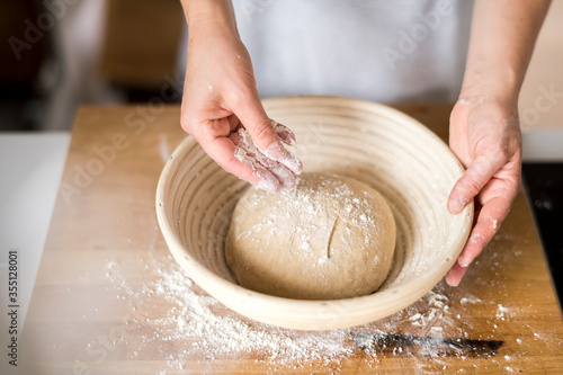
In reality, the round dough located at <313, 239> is 13.0 cm wide.
